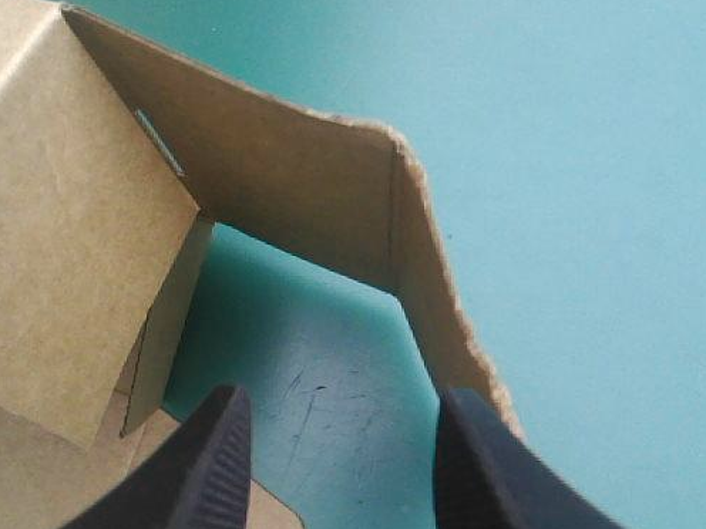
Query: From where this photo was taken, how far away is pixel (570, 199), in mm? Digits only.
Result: 394
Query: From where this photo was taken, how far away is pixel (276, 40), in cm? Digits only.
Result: 42.7
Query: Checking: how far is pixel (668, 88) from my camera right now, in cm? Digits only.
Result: 41.1
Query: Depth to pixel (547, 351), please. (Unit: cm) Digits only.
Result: 37.1
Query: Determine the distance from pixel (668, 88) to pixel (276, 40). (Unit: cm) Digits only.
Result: 23.1
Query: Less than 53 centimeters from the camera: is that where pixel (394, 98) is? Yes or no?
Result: yes
